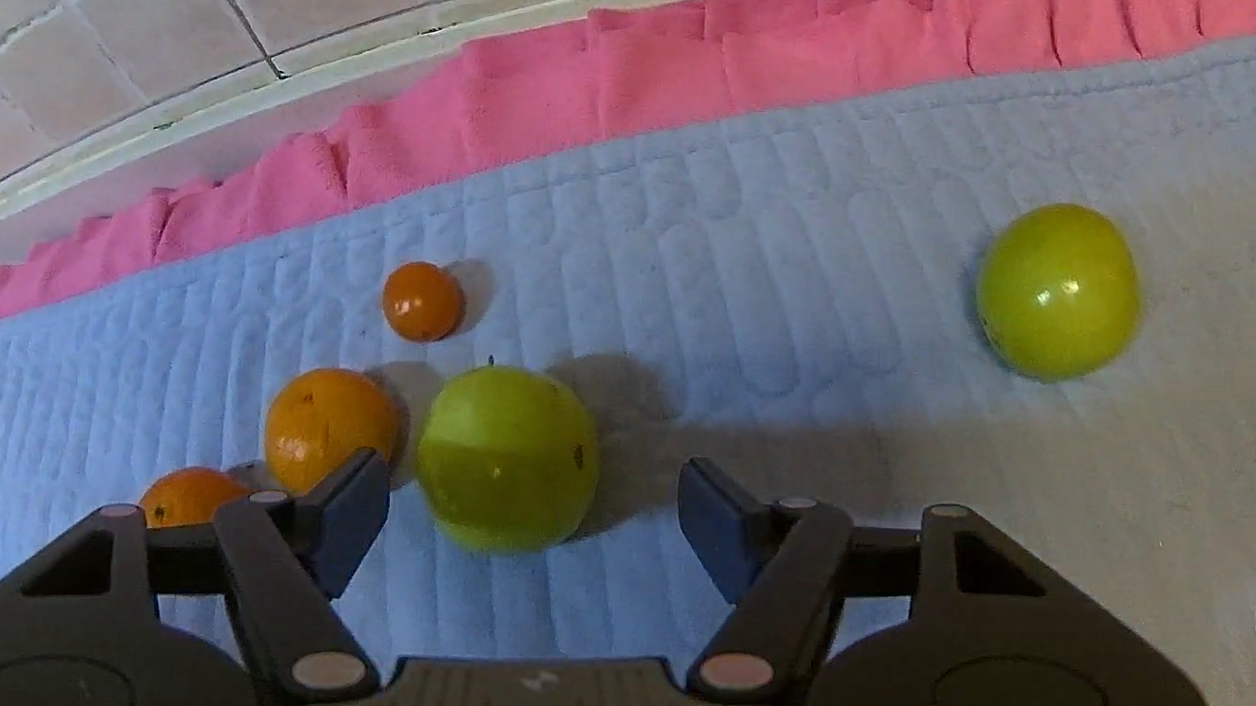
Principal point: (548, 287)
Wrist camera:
<question>What are the camera-frame x, y, z coordinates of the pink ruffle, in cm? The axes are x right, y down, z forward.</question>
<answer>(3.3, -8.3, 25.4)</answer>
<question>Tell me the coordinates of the green apple in the camera's frame of reference, where the axes are x right, y down, z forward, in cm.</question>
<answer>(-0.8, 3.8, 16.2)</answer>
